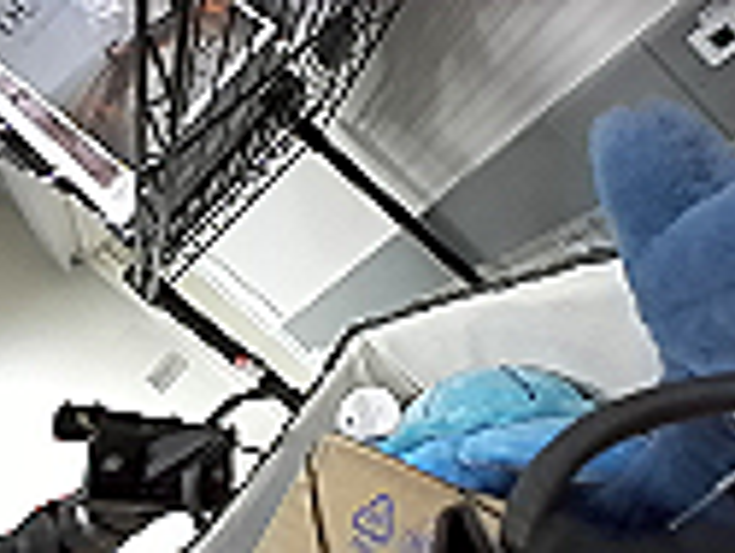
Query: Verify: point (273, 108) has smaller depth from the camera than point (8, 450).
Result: yes
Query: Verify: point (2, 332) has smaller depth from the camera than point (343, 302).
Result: no
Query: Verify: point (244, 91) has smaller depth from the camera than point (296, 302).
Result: yes
